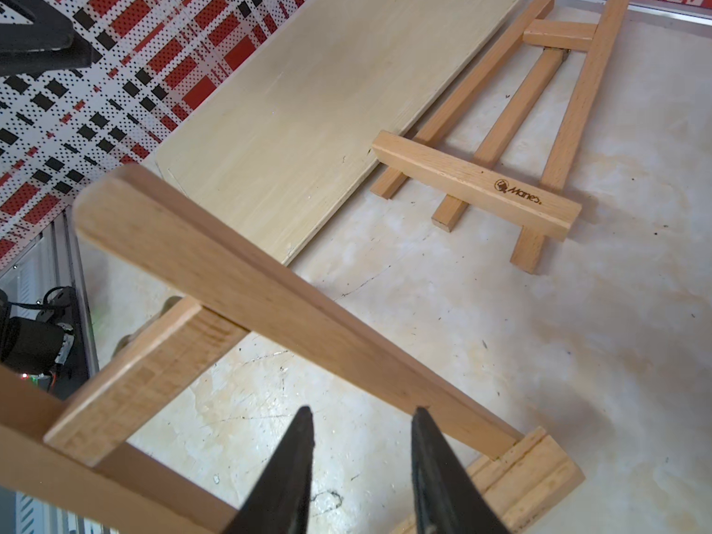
| the easel seen at 537,208 lateral offset from the jaws | 13.6 centimeters to the right. |
| claw tip to the wooden leg seen at 176,241 distance | 7.2 centimeters. |
| side offset from the gripper to the pale board seen at 270,156 | 12.3 centimeters to the left. |
| fingertip approach offset of the pale board seen at 270,156 | 38.2 centimeters. |
